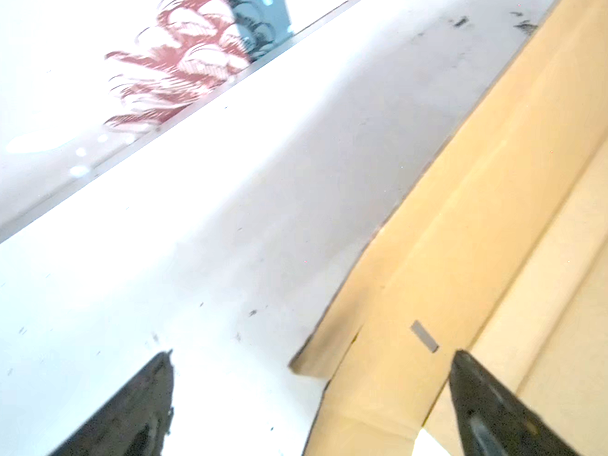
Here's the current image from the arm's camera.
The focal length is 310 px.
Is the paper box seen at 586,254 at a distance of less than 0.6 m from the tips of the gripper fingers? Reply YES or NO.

YES

